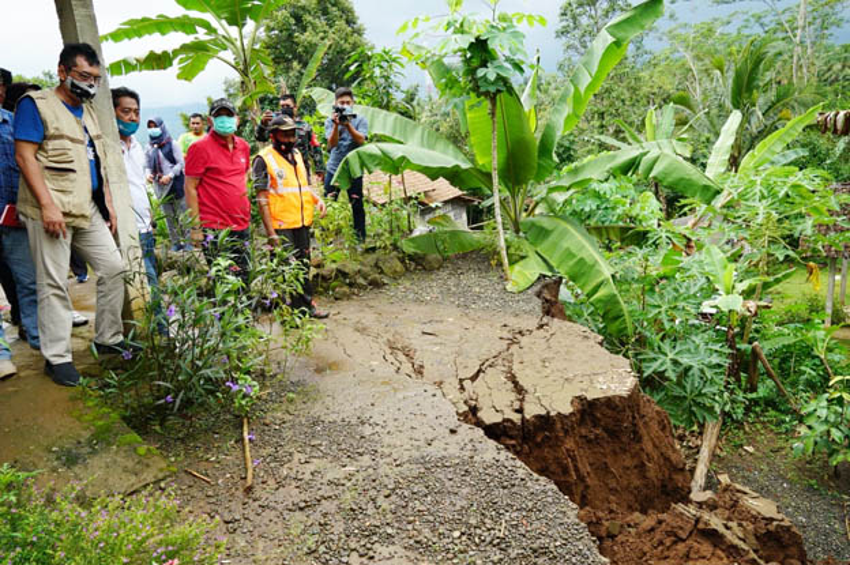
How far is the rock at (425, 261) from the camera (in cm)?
660.2
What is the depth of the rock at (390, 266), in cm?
632.4
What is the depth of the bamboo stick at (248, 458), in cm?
279.9
